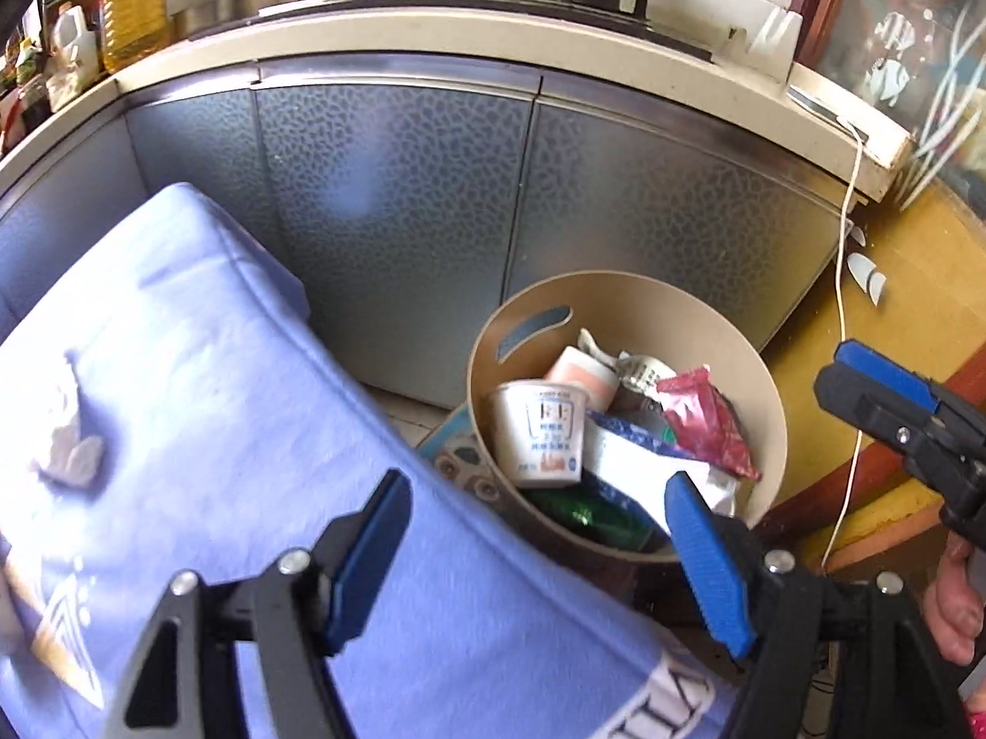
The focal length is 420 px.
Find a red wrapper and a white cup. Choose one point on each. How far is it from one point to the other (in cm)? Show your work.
Red wrapper: pixel (697, 411), depth ≈ 24.3 cm
White cup: pixel (538, 420), depth ≈ 24.5 cm
Offset across the image ≈ 9.7 cm
Depth offset = 24.5 - 24.3 = 0.2 cm
Total distance = sqrt(offset across the image^2 + depth offset^2) = sqrt(9.7^2 + 0.2^2) = 9.7 cm
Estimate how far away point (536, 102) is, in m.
0.342
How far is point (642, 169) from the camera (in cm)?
37.5
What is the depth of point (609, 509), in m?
0.264
